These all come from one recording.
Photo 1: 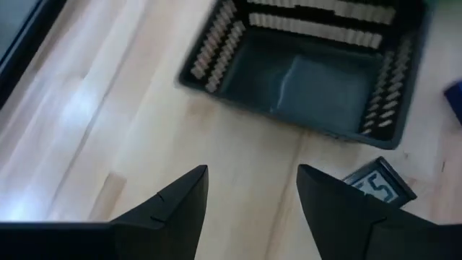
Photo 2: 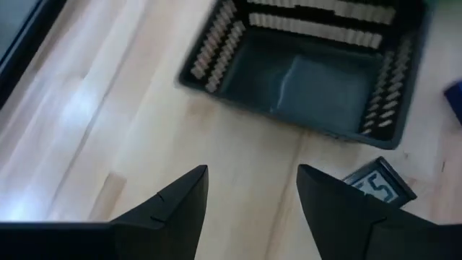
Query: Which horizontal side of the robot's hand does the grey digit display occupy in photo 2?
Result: right
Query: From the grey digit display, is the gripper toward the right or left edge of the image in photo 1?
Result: left
